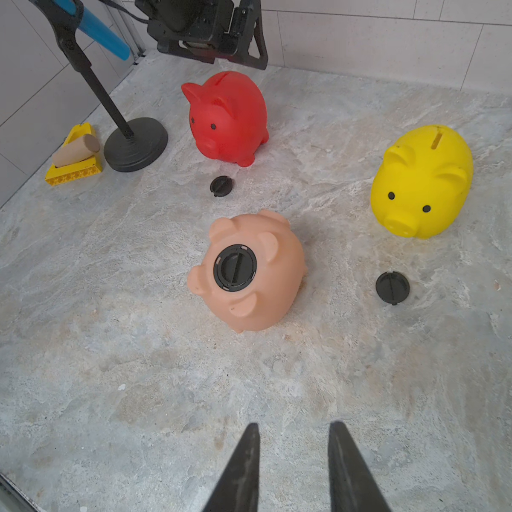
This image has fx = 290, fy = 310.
How much jaw opening does the yellow piggy bank at [422, 181] require?
Answer:
around 91 mm
closest to cam between the red piggy bank at [230, 117] and the peach-pink piggy bank at [247, 273]?
Answer:
the peach-pink piggy bank
Give me the range from the camera to the yellow triangular toy at [75, 173].
Answer:
around 510 mm
So how far away from us is the yellow piggy bank at [422, 181] in this picture?
Answer:
around 283 mm
